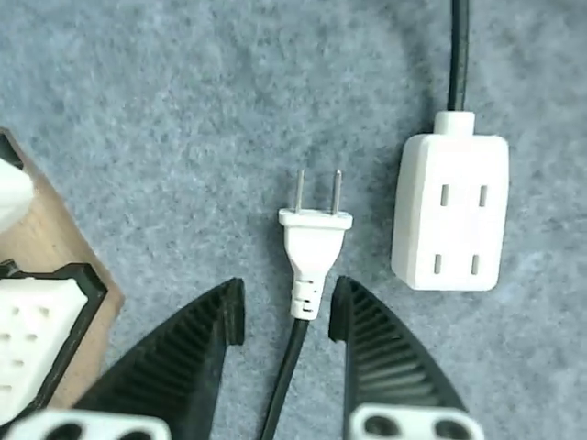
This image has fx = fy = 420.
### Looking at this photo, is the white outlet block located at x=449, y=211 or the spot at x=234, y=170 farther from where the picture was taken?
The spot at x=234, y=170.

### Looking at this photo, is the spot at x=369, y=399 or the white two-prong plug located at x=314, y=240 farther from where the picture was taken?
The white two-prong plug located at x=314, y=240.

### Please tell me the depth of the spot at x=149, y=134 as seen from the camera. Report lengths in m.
About 0.157 m.

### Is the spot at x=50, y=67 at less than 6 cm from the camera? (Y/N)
N.

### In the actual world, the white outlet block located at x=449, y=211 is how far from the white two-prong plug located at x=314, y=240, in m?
About 0.047 m.

